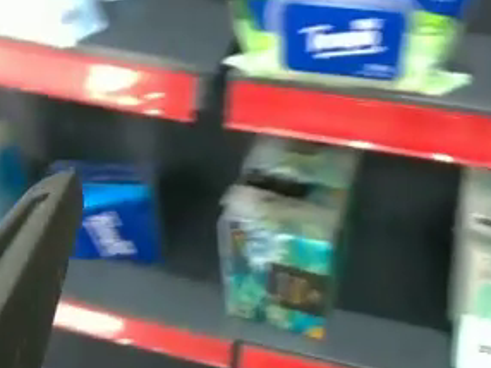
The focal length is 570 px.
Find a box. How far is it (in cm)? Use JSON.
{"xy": [285, 202], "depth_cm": 67.1}
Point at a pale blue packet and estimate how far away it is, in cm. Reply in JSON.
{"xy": [347, 19], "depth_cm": 43.1}
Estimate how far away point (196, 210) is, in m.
0.98
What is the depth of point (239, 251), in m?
0.71
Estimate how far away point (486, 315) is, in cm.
71.8
